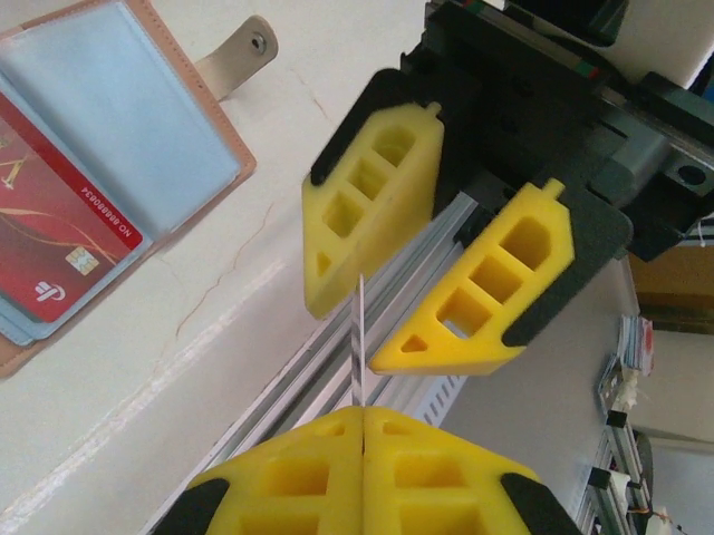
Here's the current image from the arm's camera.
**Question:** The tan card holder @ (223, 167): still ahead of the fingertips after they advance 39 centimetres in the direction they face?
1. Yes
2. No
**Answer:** 2

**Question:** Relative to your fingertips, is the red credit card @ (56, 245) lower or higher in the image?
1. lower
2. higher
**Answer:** 2

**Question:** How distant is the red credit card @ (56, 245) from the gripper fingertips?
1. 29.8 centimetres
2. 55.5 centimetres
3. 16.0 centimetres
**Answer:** 3

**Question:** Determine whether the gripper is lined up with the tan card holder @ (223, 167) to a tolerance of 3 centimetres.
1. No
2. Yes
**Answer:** 1

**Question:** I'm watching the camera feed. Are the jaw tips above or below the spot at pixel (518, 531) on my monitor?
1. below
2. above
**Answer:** 2

